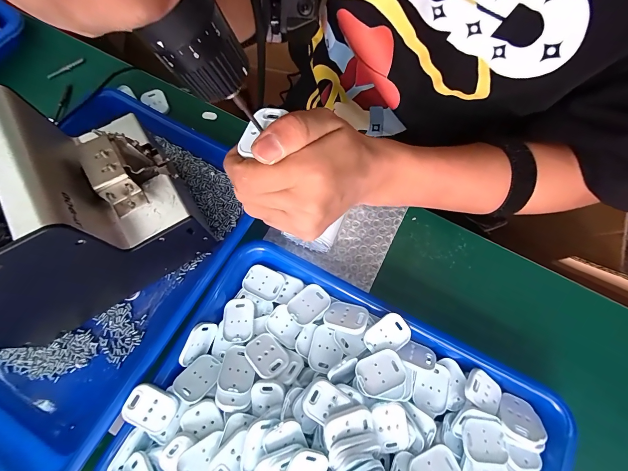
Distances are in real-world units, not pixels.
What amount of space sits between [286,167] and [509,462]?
290 mm

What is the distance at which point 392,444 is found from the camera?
0.24 metres

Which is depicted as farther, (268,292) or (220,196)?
(220,196)

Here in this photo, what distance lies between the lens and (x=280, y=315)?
28.4 centimetres

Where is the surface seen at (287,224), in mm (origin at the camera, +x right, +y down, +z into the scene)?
(-20, -8, 219)

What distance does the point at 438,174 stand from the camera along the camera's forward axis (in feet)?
0.79

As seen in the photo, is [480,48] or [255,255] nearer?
[480,48]

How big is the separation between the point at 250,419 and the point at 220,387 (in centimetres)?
3.5

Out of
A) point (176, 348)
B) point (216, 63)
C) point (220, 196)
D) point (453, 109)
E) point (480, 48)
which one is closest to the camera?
point (216, 63)

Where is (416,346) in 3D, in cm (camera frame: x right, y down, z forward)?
(9.6, 10.3, 27.9)

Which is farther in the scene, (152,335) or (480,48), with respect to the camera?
(152,335)

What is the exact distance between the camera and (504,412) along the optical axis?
258 millimetres

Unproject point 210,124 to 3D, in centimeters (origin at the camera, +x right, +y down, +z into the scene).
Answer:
(-13.9, -14.8, 39.9)

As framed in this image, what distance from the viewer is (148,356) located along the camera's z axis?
258mm

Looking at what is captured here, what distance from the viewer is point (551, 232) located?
418mm

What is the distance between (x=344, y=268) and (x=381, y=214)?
74 millimetres

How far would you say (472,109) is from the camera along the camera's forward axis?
28.6 cm

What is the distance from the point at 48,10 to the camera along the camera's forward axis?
0.10m

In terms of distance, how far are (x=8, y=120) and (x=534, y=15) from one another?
1.090 feet

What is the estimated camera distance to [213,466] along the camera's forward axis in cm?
22.1

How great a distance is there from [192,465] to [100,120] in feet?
1.17

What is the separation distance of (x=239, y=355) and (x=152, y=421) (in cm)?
8.1

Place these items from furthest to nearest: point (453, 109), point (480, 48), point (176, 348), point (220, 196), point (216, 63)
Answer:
point (220, 196), point (453, 109), point (176, 348), point (480, 48), point (216, 63)
